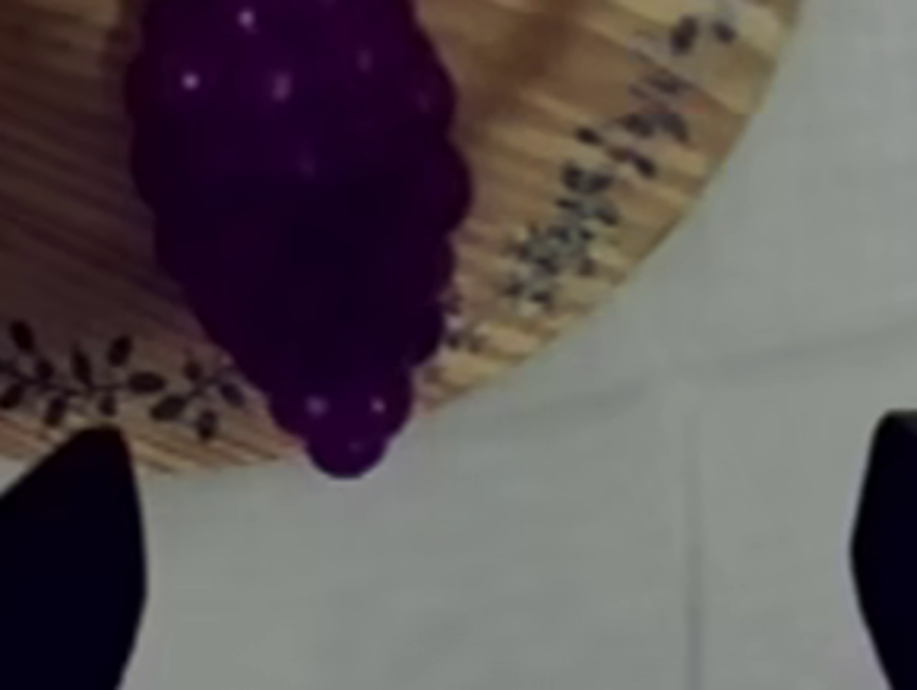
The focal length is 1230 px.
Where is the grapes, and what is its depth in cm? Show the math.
Location: (301, 191)
Endpoints: (131, 174), (455, 148)
Apparent size = √((455 - 131)² + (174 - 148)²) = 325 px
Physical size ≈ 6.7 cm
Distance from the camera = focal length × physical size / apparent size = 1230 × 6.7 / 325 = 25.4 cm
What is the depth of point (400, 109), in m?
0.239
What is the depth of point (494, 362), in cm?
29.9
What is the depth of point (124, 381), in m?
0.282
